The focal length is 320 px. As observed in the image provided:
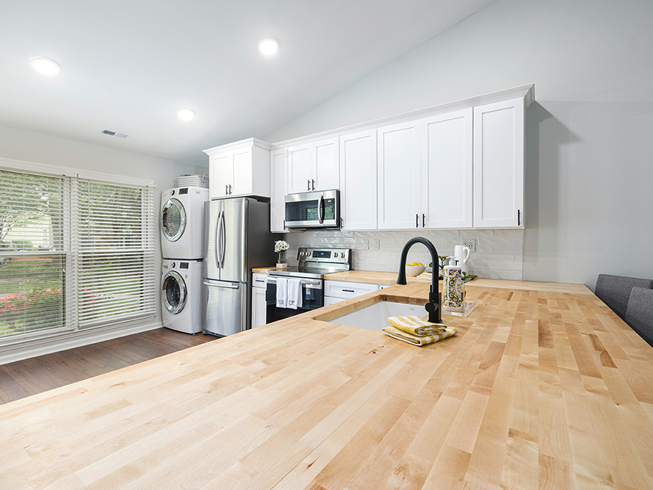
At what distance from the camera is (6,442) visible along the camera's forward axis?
20.3 inches

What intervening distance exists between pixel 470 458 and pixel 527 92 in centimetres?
279

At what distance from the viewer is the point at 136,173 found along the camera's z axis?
431 cm

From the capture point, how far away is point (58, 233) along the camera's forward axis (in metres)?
3.65

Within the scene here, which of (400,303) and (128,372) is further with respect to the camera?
(400,303)

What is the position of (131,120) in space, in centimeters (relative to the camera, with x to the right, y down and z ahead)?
(-212, -135, 350)

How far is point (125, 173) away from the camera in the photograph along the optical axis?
13.8ft

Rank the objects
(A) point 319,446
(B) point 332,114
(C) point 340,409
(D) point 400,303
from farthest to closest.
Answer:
(B) point 332,114
(D) point 400,303
(C) point 340,409
(A) point 319,446

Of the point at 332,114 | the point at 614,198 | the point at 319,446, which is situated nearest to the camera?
the point at 319,446

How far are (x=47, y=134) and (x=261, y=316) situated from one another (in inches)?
121

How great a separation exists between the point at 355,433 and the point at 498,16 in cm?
361

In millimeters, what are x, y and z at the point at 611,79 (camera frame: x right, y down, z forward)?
(2218, -1285, 2404)

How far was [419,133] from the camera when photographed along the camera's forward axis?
290 centimetres

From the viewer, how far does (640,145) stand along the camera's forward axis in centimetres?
232

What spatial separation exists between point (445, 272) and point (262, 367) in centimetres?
92

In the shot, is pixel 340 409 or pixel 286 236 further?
pixel 286 236

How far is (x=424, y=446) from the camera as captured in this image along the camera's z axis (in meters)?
0.51

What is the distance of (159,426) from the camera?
0.56 metres

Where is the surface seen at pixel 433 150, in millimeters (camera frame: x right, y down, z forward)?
(967, -851, 2824)

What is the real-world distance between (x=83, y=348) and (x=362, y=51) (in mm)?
4444

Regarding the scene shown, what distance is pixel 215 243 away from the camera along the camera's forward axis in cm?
400

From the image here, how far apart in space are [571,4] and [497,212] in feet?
5.90
